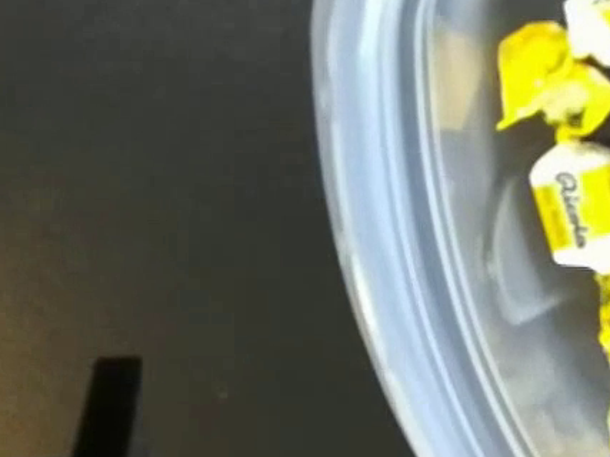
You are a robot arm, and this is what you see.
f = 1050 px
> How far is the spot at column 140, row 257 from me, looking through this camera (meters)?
Approximately 0.248 m.
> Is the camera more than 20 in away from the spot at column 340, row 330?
No.
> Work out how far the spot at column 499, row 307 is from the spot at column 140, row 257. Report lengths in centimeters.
Approximately 8.5 cm.
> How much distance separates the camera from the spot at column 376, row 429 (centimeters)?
Approximately 24.9 cm.
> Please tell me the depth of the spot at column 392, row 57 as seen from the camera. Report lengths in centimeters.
Approximately 20.0 cm.
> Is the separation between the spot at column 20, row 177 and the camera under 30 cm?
Yes.
